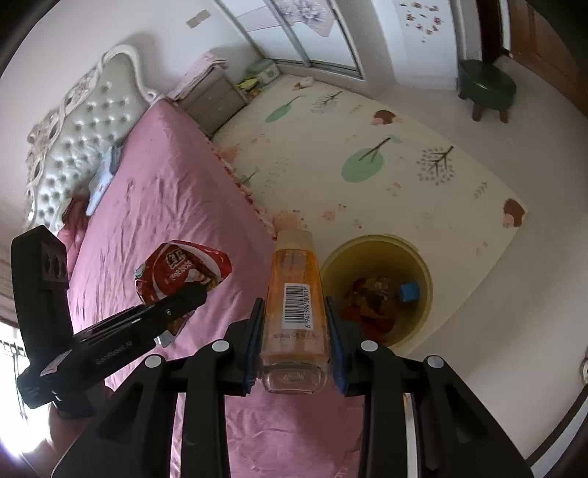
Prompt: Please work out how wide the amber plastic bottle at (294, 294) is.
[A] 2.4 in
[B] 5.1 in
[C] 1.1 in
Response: [C] 1.1 in

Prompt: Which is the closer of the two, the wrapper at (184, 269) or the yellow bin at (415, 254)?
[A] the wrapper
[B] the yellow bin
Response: [A] the wrapper

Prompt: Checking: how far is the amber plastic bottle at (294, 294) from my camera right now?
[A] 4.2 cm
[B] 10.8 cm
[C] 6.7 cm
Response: [B] 10.8 cm

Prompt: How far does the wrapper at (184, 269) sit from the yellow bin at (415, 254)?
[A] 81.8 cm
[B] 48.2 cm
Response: [B] 48.2 cm

